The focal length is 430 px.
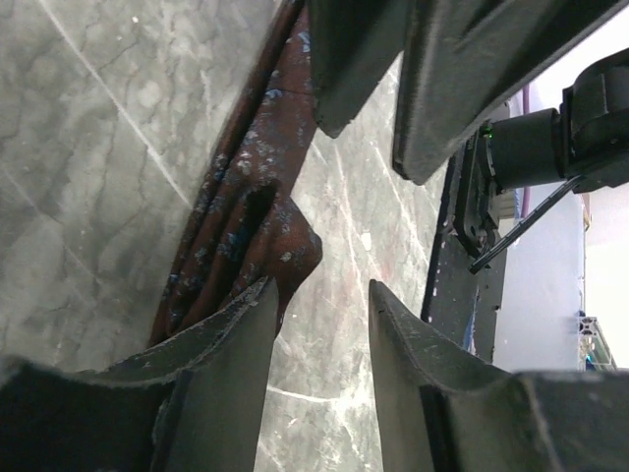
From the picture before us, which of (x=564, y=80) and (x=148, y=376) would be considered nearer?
(x=148, y=376)

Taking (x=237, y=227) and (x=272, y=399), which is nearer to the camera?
(x=237, y=227)

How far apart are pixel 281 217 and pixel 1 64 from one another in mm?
90

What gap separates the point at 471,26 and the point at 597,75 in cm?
27.0

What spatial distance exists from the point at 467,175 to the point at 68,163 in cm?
29.3

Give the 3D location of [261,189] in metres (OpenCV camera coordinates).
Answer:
(-0.020, -0.018, 0.167)

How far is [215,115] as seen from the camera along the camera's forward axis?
0.170 meters

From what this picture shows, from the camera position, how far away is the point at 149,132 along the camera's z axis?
0.486 ft

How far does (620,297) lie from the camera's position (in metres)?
1.383

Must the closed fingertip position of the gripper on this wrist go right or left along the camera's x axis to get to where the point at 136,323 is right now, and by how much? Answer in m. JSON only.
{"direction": "left", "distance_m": 0.059}

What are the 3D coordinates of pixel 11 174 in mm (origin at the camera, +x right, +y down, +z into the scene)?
(-81, -16, 118)

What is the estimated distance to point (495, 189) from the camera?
0.368m

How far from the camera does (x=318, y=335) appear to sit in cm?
20.1

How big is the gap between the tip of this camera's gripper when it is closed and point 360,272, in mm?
85

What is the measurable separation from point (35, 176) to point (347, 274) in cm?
14.3

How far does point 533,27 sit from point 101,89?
12.8cm

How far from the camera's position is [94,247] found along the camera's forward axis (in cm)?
13.2

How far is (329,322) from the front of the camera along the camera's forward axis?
208 mm

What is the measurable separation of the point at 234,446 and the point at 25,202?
0.087 m

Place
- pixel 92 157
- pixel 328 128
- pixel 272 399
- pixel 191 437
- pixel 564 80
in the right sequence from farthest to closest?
pixel 564 80, pixel 272 399, pixel 328 128, pixel 92 157, pixel 191 437

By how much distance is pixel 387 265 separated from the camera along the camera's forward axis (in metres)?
0.252

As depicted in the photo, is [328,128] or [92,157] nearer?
[92,157]

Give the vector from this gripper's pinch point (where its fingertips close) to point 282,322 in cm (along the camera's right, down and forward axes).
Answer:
(-1.6, 1.8, 3.2)

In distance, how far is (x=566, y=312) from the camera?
24.15 inches

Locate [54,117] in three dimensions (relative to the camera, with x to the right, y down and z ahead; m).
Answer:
(-0.075, -0.034, 0.127)

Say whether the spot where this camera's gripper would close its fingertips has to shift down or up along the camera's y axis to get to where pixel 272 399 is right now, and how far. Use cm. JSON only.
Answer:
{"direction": "down", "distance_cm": 5.0}

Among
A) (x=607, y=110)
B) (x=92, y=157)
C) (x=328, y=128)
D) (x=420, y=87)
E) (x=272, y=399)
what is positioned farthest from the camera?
(x=607, y=110)
